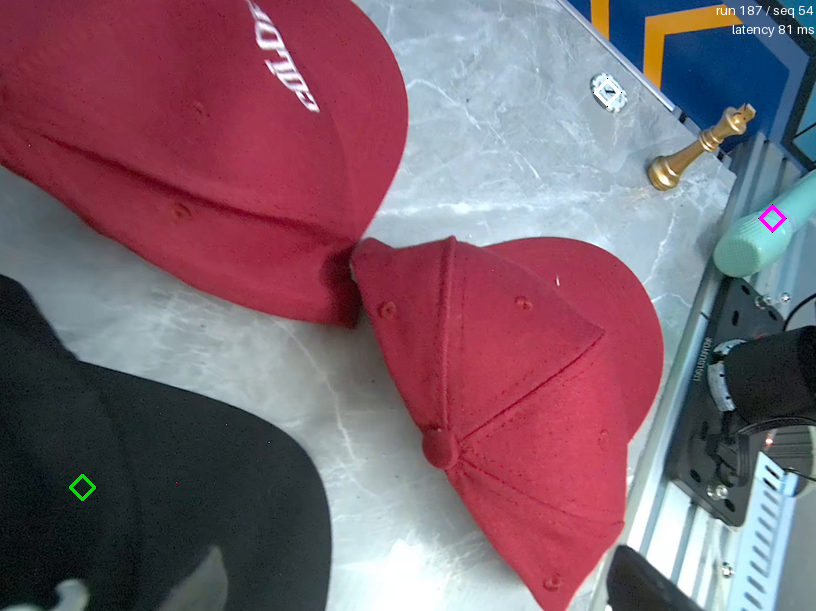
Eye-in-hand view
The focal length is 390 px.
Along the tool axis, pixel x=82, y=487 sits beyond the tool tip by 5.9 centimetres.
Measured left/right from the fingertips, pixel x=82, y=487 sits 14.0 centimetres to the left.
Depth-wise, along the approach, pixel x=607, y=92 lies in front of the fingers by 37.7 centimetres.
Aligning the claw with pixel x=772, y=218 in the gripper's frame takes 30.8 centimetres to the right and 2.5 centimetres up.
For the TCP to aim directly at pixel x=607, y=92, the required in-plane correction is 18.0 centimetres to the right and 12.1 centimetres up.
